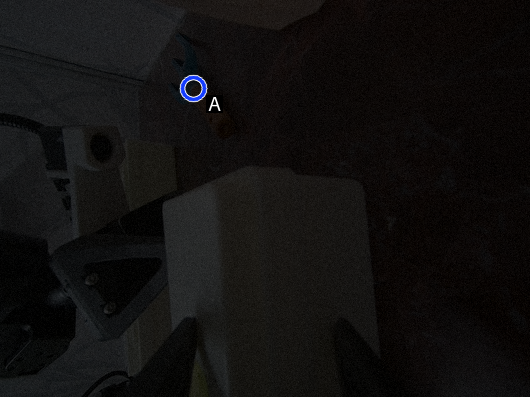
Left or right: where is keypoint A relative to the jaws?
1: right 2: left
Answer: 2
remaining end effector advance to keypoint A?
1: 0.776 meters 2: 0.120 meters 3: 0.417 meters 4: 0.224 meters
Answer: 4
